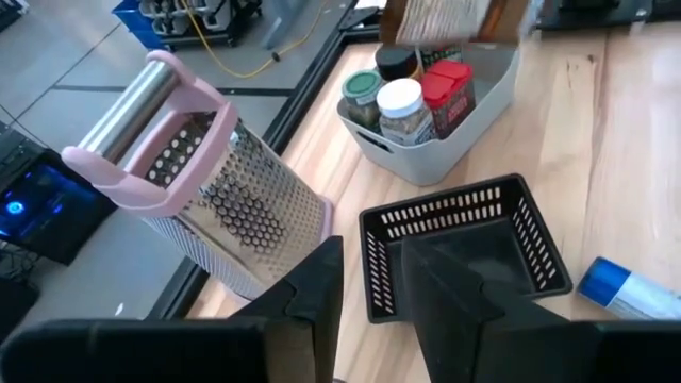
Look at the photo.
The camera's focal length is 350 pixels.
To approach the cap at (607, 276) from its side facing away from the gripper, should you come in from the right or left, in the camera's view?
right
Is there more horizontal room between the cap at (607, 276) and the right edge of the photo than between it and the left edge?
no
